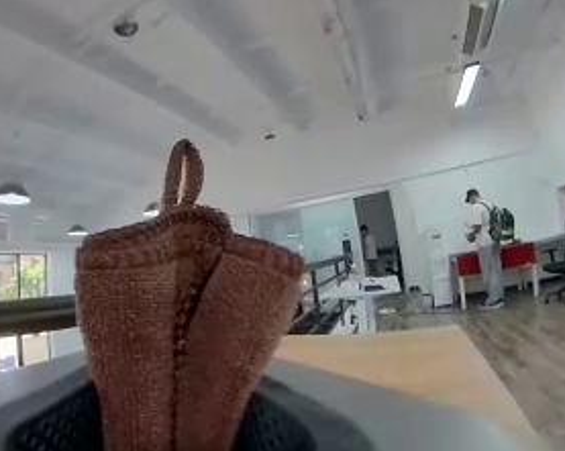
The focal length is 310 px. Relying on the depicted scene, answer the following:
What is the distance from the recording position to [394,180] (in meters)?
5.717

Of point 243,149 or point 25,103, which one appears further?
point 243,149

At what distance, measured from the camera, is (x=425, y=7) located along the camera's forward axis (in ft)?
10.074

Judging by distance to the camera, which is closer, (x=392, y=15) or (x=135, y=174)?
(x=392, y=15)

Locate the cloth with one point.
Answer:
(178, 325)

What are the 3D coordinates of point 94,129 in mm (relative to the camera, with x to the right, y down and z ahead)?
(-3089, -1648, 4387)

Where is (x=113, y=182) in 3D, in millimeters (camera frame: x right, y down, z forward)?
(-3955, -1005, 6518)

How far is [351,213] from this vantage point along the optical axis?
22.318 feet

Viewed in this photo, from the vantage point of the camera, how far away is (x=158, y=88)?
3917 millimetres

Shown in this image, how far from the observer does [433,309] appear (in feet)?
17.200

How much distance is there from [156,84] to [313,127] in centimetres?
334.0

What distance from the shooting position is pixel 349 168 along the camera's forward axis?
6.067 metres

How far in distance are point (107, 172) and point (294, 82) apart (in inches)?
178.66

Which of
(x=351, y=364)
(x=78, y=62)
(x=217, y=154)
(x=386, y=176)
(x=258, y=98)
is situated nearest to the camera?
(x=351, y=364)

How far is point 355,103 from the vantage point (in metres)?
5.069

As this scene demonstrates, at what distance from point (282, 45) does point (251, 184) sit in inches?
136.53

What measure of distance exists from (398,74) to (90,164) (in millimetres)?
5878

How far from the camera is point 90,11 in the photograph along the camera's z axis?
2270 mm
